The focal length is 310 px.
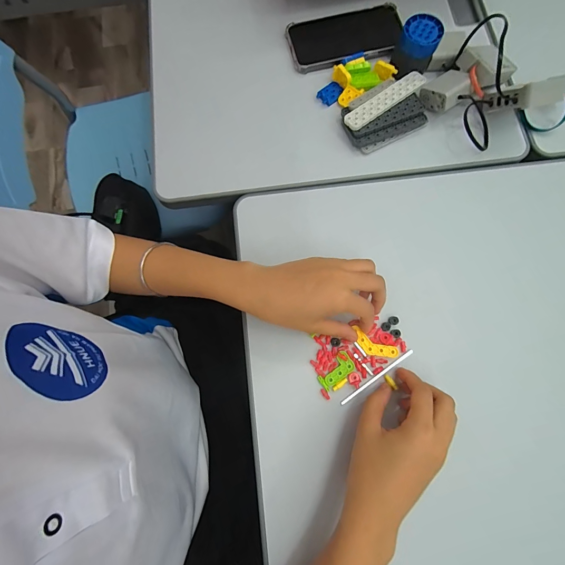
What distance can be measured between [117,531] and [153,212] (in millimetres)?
603

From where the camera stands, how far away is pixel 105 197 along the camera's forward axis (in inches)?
26.51

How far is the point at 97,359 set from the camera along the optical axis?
251 millimetres

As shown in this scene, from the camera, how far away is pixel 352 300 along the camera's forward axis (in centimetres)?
29.8

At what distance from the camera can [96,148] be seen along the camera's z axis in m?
0.754

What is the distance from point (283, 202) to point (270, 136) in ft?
0.445

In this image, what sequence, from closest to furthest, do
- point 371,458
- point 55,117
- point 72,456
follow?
point 72,456 < point 371,458 < point 55,117

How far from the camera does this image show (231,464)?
48.0cm

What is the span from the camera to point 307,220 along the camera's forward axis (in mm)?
423

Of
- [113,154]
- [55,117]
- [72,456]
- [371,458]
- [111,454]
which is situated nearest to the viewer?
[72,456]

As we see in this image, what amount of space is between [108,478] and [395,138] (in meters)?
0.470

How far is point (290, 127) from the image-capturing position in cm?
45.4

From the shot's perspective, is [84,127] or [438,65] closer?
[438,65]

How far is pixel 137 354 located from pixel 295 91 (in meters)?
0.409

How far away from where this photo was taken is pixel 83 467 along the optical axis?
0.214 metres

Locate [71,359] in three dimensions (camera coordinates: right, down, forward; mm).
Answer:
(-156, 57, 231)

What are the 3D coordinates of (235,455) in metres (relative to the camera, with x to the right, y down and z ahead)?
(-0.074, 0.271, 0.490)

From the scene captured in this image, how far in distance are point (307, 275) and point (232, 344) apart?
1.111ft

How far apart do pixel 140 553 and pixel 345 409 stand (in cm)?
21.5

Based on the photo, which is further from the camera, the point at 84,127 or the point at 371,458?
the point at 84,127

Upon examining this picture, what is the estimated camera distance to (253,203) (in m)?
0.402

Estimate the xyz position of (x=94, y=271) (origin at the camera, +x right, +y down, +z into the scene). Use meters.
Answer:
(-0.214, -0.012, 0.356)

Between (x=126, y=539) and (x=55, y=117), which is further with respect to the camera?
(x=55, y=117)
